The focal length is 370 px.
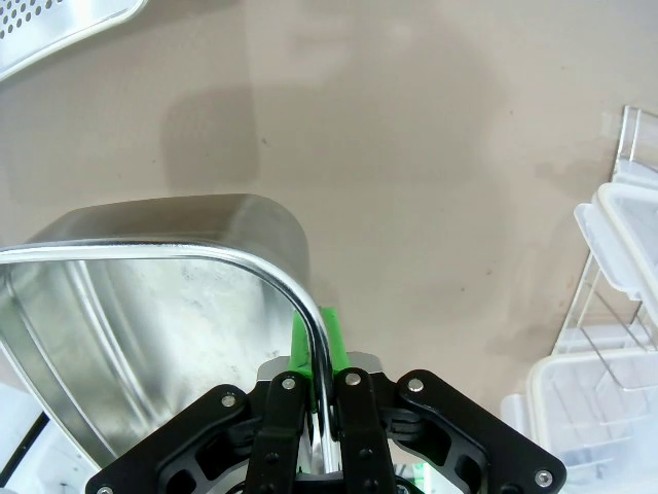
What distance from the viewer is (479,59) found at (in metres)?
0.20

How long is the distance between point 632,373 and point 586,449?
0.11m

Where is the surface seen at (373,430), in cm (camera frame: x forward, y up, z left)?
(8.3, -4.2, -1.0)

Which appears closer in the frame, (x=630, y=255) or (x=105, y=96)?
(x=630, y=255)

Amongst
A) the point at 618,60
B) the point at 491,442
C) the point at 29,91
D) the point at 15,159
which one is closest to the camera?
the point at 491,442

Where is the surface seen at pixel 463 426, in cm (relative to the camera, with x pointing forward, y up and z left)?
(8.6, -4.4, -3.3)

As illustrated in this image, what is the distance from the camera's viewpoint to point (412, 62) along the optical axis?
20.2 cm

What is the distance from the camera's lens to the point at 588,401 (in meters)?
0.25

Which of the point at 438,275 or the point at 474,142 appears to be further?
the point at 438,275

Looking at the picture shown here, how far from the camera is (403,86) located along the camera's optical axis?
0.21m

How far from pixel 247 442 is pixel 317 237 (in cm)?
17.5

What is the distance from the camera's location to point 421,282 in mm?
270

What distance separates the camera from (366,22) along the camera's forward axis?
19.3 centimetres

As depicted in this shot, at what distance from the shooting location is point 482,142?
220mm

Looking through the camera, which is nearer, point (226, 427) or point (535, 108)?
point (226, 427)

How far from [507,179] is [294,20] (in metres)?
0.17

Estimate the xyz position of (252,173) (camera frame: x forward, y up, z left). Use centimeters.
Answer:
(24.0, 5.4, 5.4)

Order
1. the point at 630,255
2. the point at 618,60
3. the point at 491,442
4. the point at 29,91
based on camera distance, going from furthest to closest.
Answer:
1. the point at 29,91
2. the point at 618,60
3. the point at 630,255
4. the point at 491,442

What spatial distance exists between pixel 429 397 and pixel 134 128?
0.823ft

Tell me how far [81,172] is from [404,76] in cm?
25.3

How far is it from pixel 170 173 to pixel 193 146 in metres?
0.03

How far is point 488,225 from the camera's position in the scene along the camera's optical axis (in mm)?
246

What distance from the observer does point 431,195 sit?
0.24 meters
